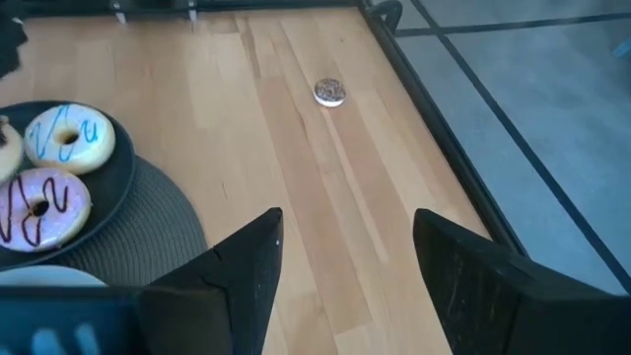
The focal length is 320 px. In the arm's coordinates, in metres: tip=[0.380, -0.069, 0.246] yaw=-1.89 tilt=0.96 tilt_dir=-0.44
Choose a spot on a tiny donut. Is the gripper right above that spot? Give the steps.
Tiny donut: at (44, 196)
Spot straight below the gripper: (283, 334)
Error right in the image ≈ -0.242 m
Error up in the image ≈ 0.108 m
Image right, in the arm's axes = (cos(yaw), sin(yaw)) = (cos(-1.89), sin(-1.89)) = (-0.314, -0.949)
Image up, in the arm's axes = (-sin(yaw), cos(yaw)) = (0.949, -0.314)
Move = error right × image right + error up × image up = -0.242 × (-0.314, -0.949) + 0.108 × (0.949, -0.314) = (0.178, 0.196) m
Goal = tip + move = (0.380, -0.069) + (0.178, 0.196) = (0.558, 0.127) m
Distance to move = √(0.178² + 0.196²) = 0.265 m
Lined up (within 0.02 m)? 0.265 ≥ 0.02, so no
